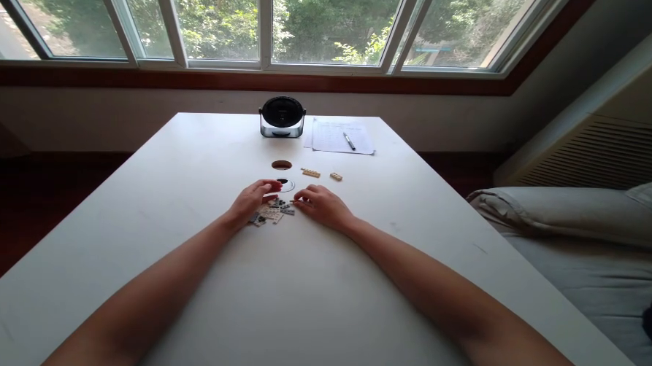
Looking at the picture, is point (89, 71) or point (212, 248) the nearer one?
point (212, 248)

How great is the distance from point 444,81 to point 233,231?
1.70m

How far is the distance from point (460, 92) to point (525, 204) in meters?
1.07

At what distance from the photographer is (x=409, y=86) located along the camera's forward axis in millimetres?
1431

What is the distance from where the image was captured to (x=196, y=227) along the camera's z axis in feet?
1.54

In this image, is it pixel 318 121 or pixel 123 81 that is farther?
pixel 123 81

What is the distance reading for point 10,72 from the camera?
968mm

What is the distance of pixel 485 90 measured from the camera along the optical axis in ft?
5.57

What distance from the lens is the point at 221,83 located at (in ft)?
3.93

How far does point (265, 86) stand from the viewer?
1254 millimetres

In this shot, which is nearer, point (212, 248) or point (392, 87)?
point (212, 248)

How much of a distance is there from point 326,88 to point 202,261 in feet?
4.51

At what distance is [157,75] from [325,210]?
1451 millimetres

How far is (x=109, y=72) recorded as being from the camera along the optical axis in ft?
3.35

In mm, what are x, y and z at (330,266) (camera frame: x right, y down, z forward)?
(1, 185, 432)

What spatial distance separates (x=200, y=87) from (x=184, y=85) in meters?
0.10

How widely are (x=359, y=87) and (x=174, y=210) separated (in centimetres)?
134.0

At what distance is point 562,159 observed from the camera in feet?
5.74

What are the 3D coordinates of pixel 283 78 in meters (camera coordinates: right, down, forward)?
(-0.246, -0.817, 1.208)

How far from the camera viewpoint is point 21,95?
1128 mm

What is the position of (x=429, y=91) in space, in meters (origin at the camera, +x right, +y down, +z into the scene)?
(0.664, -0.803, 1.538)

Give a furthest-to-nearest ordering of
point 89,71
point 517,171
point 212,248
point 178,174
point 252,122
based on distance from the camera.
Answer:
point 517,171, point 89,71, point 252,122, point 178,174, point 212,248

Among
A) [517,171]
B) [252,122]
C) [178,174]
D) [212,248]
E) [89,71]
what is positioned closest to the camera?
[212,248]
